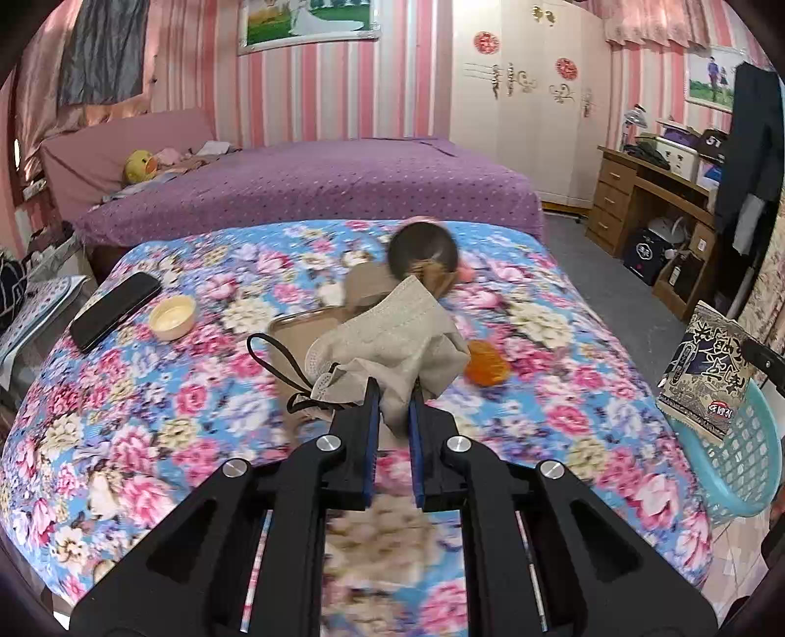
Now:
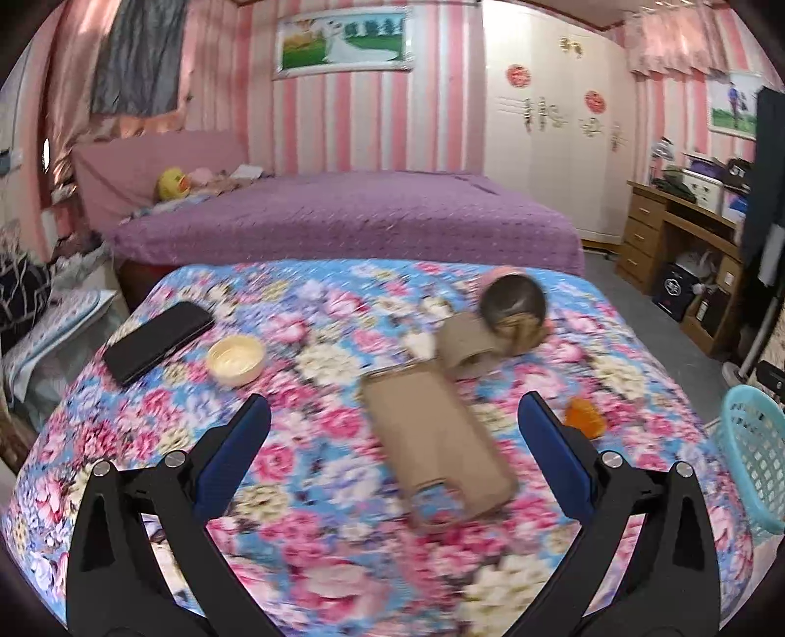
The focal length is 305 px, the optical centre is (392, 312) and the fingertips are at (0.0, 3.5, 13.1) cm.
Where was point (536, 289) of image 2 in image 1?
[445, 236]
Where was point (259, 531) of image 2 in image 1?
[172, 457]
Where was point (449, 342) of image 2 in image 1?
[352, 289]
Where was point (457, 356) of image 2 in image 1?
[354, 300]
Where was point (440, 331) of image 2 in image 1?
[346, 279]
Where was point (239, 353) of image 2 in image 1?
[176, 312]
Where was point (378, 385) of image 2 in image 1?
[285, 330]
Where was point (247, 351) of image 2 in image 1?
[183, 309]
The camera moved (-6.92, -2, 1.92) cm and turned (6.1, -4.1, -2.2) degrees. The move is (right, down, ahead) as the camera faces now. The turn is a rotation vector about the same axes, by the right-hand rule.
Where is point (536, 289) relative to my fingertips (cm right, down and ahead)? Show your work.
Same point in image 1: (445, 236)
Lens distortion: too large to triangulate
Depth by eye ≈ 28.8 cm
Right of the camera ≈ 14.8 cm
Down from the camera ≈ -2.3 cm
Offset = (right, down, depth) − fingertips = (14.8, -2.3, 28.8) − (0.0, 3.5, 13.1) = (14.8, -5.8, 15.7) cm
Between the fingers? no
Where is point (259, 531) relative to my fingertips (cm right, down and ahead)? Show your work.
Same point in image 1: (172, 457)
Lens distortion: too large to triangulate
Depth by eye ≈ 13.7 cm
Right of the camera ≈ -8.1 cm
Down from the camera ≈ 13.6 cm
Offset = (right, down, depth) − fingertips = (-8.1, 13.6, 13.7) − (0.0, 3.5, 13.1) = (-8.1, 10.1, 0.6) cm
Between the fingers? no
